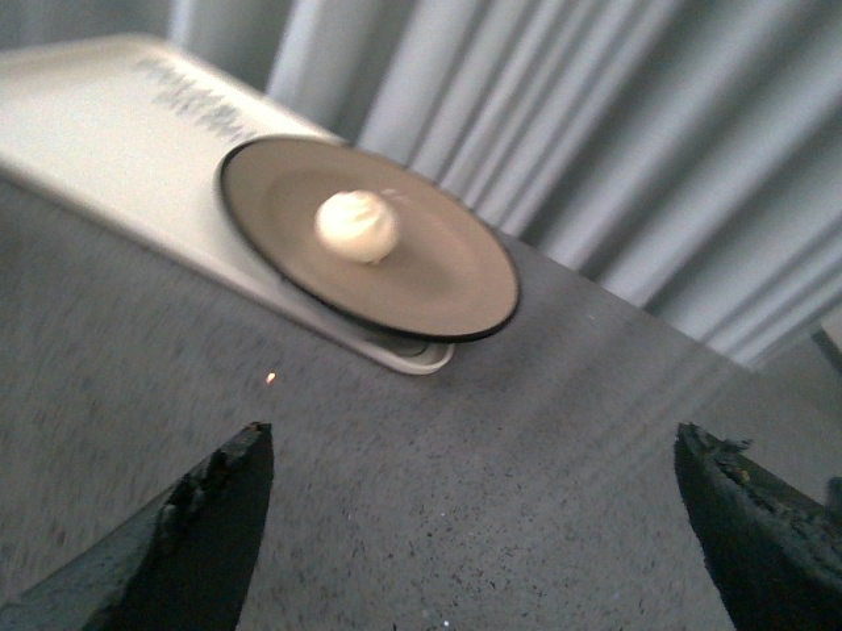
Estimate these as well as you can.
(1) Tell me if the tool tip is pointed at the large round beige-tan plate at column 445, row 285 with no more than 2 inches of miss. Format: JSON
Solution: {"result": false}
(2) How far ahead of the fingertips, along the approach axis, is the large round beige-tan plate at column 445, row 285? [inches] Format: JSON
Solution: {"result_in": 11.6}
